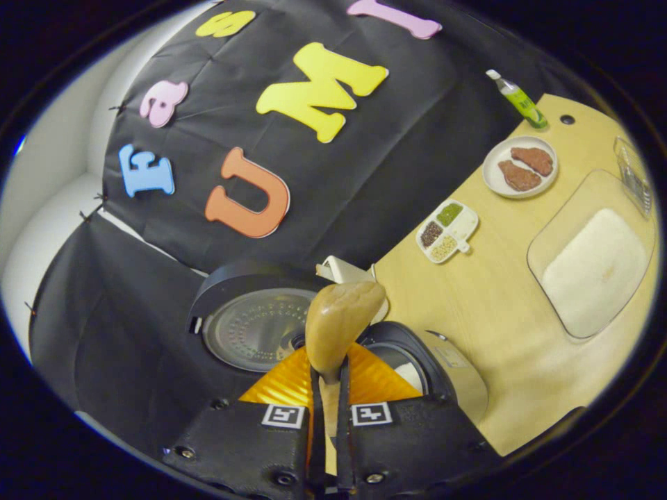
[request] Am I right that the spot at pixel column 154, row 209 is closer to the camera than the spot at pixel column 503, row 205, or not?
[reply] No
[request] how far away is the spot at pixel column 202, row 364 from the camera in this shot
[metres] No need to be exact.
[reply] 0.65 metres
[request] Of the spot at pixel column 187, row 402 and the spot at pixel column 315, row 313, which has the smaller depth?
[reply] The spot at pixel column 315, row 313
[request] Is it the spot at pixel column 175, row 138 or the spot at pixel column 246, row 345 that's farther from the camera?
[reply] The spot at pixel column 175, row 138
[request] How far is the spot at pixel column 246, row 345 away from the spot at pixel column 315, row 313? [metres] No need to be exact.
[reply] 0.22 metres
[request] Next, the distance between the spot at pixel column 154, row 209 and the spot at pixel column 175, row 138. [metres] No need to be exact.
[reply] 0.34 metres
